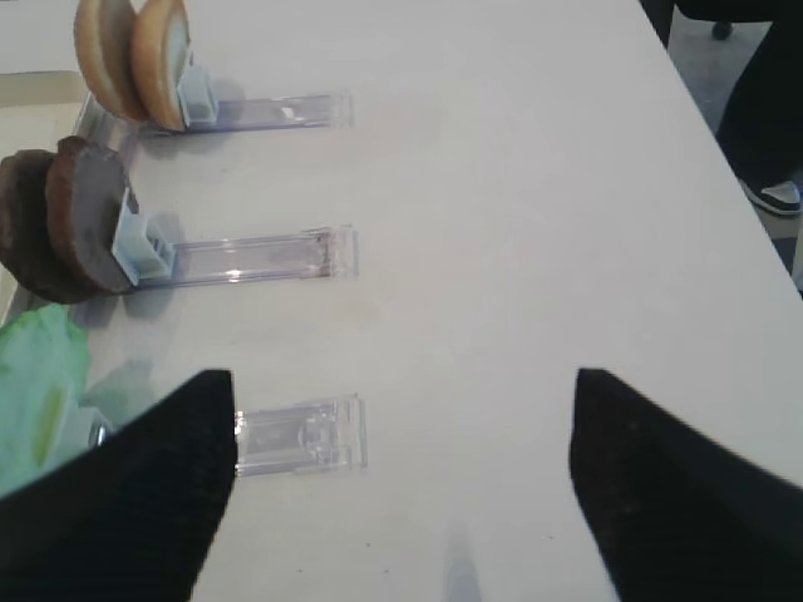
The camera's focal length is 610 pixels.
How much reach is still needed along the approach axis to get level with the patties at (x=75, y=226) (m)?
0.20m in the pointing direction.
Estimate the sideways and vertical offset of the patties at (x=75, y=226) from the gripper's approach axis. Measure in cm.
Shift 17cm left and 2cm down.
